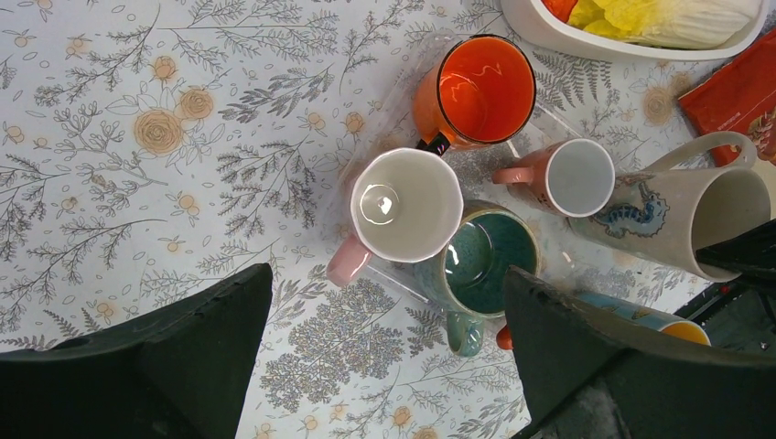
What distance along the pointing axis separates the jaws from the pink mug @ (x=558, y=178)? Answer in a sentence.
The along-axis distance from the fingertips to the pink mug @ (x=558, y=178) works out to 7.2 in.

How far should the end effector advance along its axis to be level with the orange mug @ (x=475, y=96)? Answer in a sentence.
Depth-wise, along the approach, the orange mug @ (x=475, y=96) lies in front of the fingers by 10.7 in.

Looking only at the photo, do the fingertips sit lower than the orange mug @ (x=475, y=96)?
Yes.

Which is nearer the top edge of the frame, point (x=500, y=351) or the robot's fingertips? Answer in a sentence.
The robot's fingertips are closer to the top edge than point (x=500, y=351).

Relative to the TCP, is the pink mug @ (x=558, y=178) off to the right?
Yes.

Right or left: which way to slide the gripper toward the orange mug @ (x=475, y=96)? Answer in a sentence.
For alignment with the orange mug @ (x=475, y=96), the direction of travel is right.

